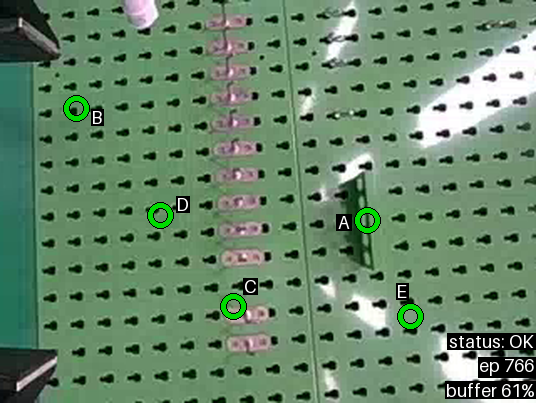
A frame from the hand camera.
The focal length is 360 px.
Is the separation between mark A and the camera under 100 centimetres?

Yep.

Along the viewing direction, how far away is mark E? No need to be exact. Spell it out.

Sixty-six centimetres.

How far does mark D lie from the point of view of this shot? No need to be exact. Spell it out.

Sixty-six centimetres.

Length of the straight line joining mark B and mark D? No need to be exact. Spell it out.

Twenty-seven centimetres.

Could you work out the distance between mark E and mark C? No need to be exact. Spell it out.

Thirty-two centimetres.

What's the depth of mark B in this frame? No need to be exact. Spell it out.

Sixty-seven centimetres.

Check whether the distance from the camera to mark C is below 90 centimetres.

Yep.

